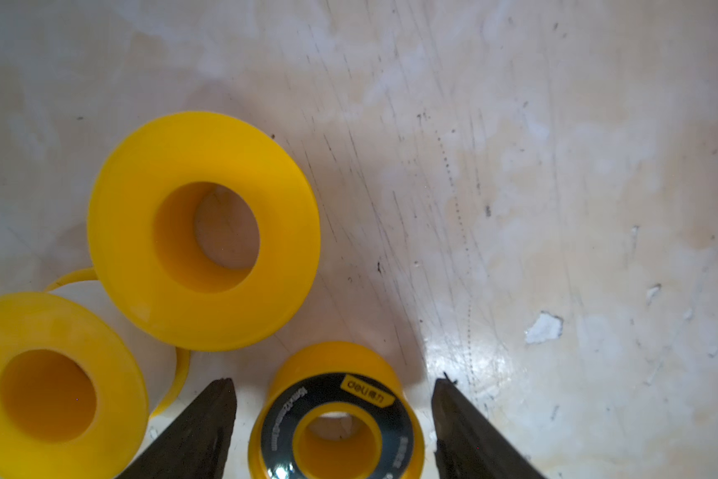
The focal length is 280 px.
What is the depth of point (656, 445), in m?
0.107
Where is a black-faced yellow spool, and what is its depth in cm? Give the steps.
Location: (336, 378)
Endpoints: (257, 420), (417, 420)
Apparent span = 417 - 257 = 160 px
Actual span ≈ 4.9 cm
Distance from the camera = focal length · actual span / apparent span = 280 · 4.9 / 160 = 8.6 cm
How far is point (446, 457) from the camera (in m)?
0.085
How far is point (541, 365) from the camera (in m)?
0.101
